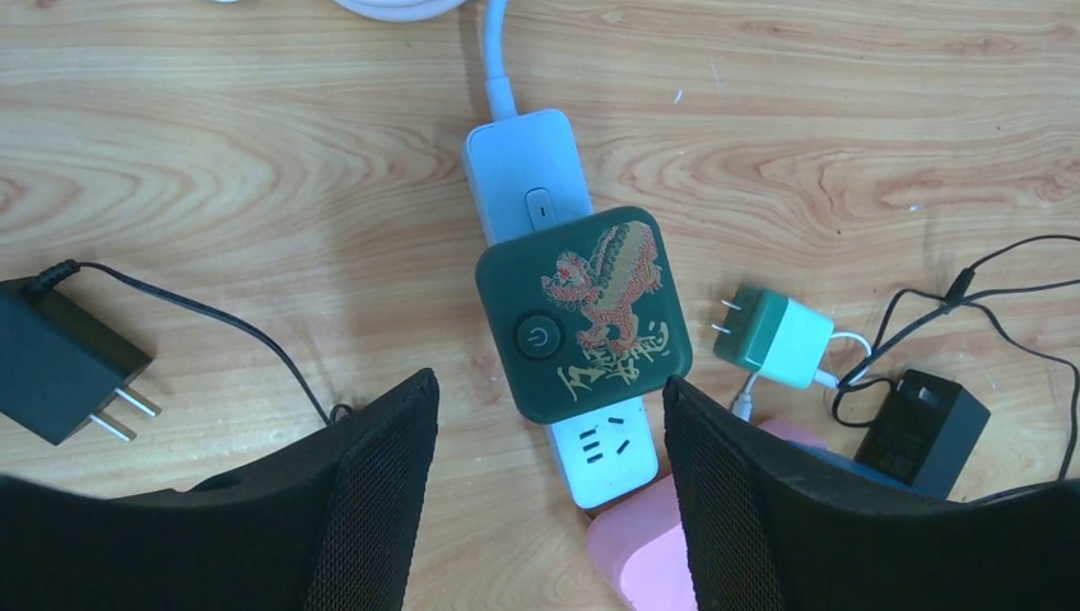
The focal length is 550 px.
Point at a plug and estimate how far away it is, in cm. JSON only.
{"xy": [774, 336], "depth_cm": 26.7}
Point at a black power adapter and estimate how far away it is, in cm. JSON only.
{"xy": [931, 419], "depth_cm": 30.4}
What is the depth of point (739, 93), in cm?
27.2
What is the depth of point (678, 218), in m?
0.27
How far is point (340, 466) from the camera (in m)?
0.08
